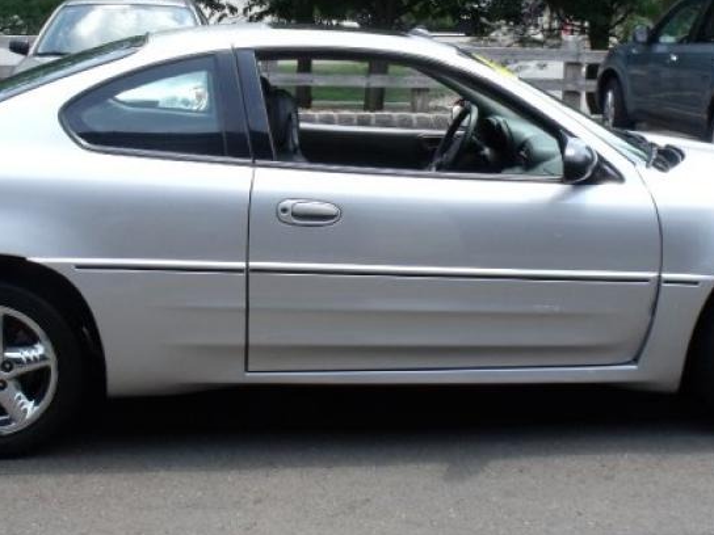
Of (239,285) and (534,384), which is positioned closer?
(239,285)

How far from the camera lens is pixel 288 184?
16.4ft

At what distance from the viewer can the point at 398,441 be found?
534cm

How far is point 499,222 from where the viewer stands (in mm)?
5085

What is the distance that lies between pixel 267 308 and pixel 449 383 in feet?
2.47

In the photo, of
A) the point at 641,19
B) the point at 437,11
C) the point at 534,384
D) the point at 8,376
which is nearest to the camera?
the point at 8,376

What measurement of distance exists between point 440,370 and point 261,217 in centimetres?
88

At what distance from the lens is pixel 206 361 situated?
16.6 ft

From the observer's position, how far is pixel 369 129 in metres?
6.23

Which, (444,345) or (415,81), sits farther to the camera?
(415,81)

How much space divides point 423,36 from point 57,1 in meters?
18.4

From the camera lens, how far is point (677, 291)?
5206mm

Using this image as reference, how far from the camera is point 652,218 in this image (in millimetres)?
5176

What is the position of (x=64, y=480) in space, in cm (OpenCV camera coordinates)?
(-101, 73, 485)

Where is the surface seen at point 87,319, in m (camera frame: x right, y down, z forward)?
(-0.97, 0.19, 5.04)

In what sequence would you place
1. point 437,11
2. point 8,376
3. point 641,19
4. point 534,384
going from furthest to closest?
point 641,19 > point 437,11 > point 534,384 > point 8,376

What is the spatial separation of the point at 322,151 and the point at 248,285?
3.90ft

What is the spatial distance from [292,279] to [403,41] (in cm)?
109

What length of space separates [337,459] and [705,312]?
4.89ft

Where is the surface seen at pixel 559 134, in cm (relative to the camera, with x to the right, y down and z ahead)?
(76, -50, 525)

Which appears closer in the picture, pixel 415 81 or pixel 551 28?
pixel 415 81

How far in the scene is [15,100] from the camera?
16.7 feet

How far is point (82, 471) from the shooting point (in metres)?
4.95
